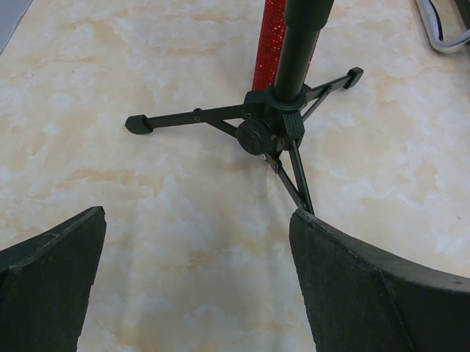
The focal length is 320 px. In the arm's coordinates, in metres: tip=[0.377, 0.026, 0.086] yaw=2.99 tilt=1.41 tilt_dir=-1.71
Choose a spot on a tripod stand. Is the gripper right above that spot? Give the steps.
Tripod stand: at (269, 132)
Where the gripper would land: (201, 259)
Error right in the image ≈ 0.043 m
Error up in the image ≈ 0.055 m
Image right, in the arm's axes = (cos(yaw), sin(yaw)) = (cos(2.99), sin(2.99)) = (-0.989, 0.151)
Image up, in the arm's axes = (-sin(yaw), cos(yaw)) = (-0.151, -0.989)
Move = error right × image right + error up × image up = 0.043 × (-0.989, 0.151) + 0.055 × (-0.151, -0.989) = (-0.051, -0.048) m
New position = tip + move = (0.377, 0.026) + (-0.051, -0.048) = (0.326, -0.022) m
Distance to move = √((-0.051)² + (-0.048)²) = 0.070 m
Lined up (within 0.02 m)? 0.070 ≥ 0.02, so no
